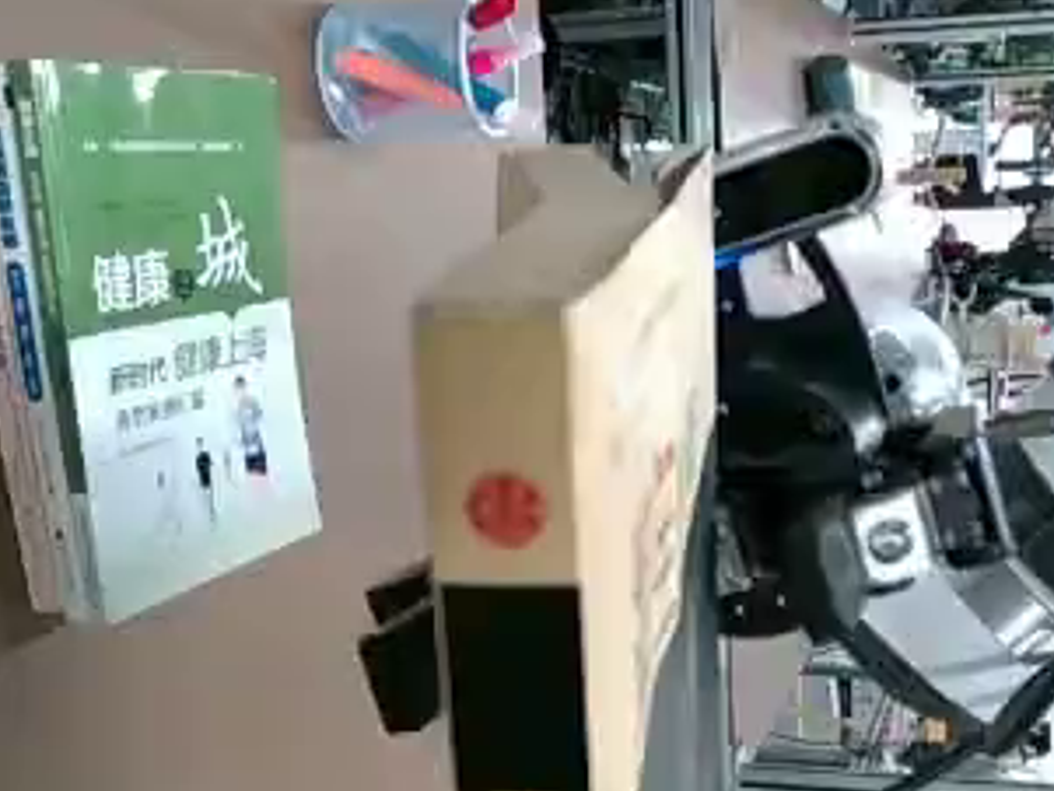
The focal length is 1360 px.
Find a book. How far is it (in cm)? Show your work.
Location: (148, 169)
Edge pixels: (138, 67), (194, 585)
Size in pixels = √((194 − 138)² + (585 − 67)²) = 521 px
True size ≈ 23.6 cm
Distance = focal length × true size / size in pixels = 1360 × 23.6 / 521 = 61.6 cm
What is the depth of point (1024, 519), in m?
0.40
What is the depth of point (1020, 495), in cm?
39.8
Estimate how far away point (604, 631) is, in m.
0.10
